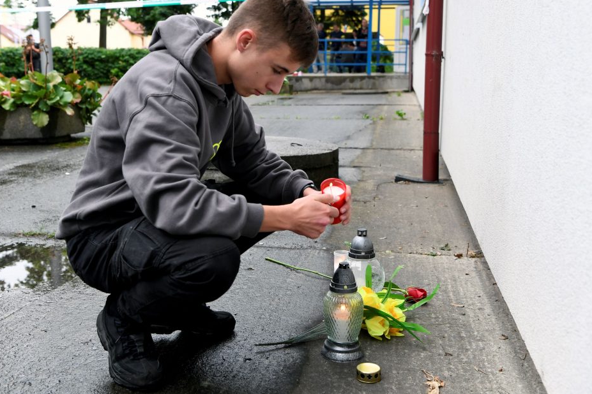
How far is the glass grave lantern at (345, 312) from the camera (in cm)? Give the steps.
Edge pixels: (344, 261), (342, 362)
Physical size ≈ 34.8 cm
Apparent size = √((344 − 342)² + (362 − 261)²) = 101 px
Focal length ≈ 630 px
Depth = focal length × physical size / apparent size = 630 × 34.8 / 101 = 217.1 cm
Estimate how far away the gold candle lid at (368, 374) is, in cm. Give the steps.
Edge pixels: (356, 373), (381, 373)
Physical size ≈ 7.9 cm
Apparent size = 381 − 356 = 25 px
Depth = focal length × physical size / apparent size = 630 × 7.9 / 25 = 199.1 cm
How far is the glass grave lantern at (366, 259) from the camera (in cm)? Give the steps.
Edge pixels: (357, 230), (380, 290)
Physical size ≈ 27.0 cm
Apparent size = √((380 − 357)² + (290 − 230)²) = 64 px
Depth = focal length × physical size / apparent size = 630 × 27.0 / 64 = 265.8 cm
